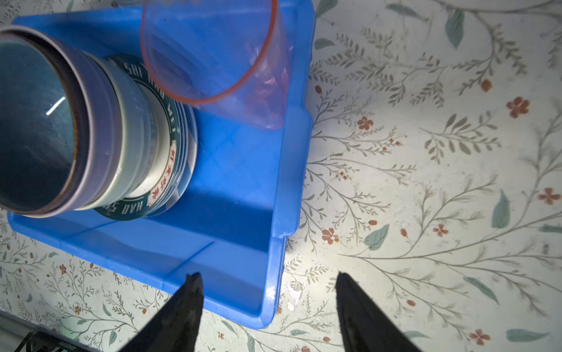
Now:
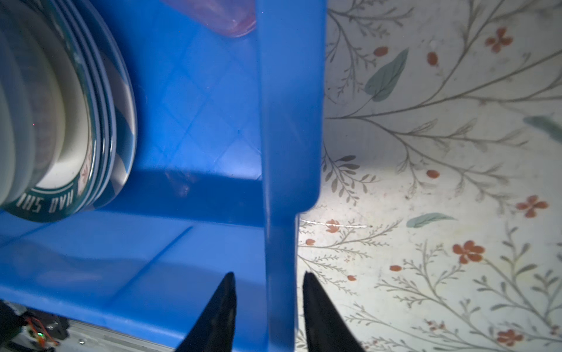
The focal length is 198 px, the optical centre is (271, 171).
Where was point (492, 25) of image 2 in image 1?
[435, 221]
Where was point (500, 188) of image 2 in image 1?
[457, 321]
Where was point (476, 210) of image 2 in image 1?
[444, 334]
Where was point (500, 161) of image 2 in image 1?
[453, 302]
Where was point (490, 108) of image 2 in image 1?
[441, 267]
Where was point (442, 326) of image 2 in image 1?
out of view
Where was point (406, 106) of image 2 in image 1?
[390, 256]
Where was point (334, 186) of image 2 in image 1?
hidden
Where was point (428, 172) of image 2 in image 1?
[408, 301]
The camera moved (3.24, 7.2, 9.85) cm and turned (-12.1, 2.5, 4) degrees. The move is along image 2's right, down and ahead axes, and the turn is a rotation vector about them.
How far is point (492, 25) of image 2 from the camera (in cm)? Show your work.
Match in image 1: (435, 221)
Lens distortion: small, but non-square pixels can throw off triangulation
Depth ≈ 11.4 cm
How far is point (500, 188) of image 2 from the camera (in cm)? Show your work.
Match in image 1: (457, 321)
Lens distortion: small, but non-square pixels can throw off triangulation
Depth ≈ 13.3 cm
